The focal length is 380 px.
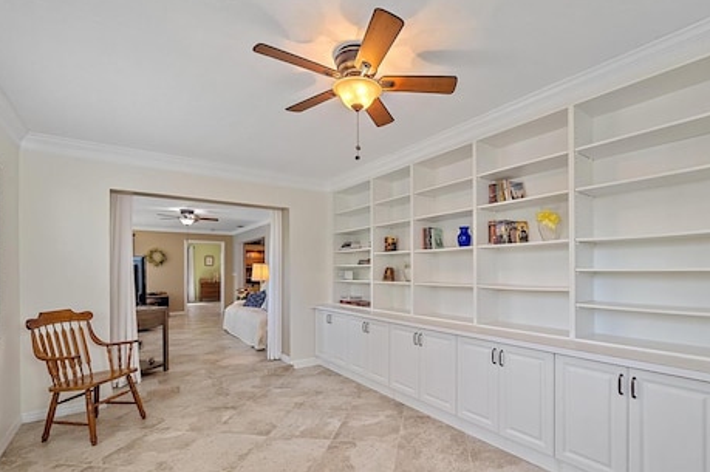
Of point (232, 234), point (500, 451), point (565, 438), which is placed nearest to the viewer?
point (565, 438)

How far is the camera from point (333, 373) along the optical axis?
4.51m

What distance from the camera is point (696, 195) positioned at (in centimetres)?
205

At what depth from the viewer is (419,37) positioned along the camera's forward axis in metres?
1.96

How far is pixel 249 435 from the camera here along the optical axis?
289 cm

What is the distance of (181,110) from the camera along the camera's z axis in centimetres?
299

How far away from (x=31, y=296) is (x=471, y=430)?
12.7 ft

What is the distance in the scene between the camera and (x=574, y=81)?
2307 millimetres

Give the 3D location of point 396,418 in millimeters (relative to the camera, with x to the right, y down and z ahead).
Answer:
(371, 1566, 3100)

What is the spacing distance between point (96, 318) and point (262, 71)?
2958 mm

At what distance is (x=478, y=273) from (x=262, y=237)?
297 inches

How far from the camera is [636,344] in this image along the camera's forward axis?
2.08m

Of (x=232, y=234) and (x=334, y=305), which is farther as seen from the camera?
(x=232, y=234)

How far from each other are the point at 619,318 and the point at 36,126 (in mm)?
4687

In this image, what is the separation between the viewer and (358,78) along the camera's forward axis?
194cm

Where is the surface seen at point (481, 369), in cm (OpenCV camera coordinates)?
(94, 98, 263)

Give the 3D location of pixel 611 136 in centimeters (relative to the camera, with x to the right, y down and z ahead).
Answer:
(173, -66, 242)

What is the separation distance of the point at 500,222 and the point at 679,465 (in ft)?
6.14

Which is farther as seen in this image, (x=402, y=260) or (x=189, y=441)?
(x=402, y=260)

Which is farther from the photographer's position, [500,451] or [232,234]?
[232,234]

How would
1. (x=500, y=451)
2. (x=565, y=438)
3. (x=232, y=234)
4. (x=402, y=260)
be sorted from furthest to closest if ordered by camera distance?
(x=232, y=234)
(x=402, y=260)
(x=500, y=451)
(x=565, y=438)

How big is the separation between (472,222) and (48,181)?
3814 mm

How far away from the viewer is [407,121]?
10.2ft
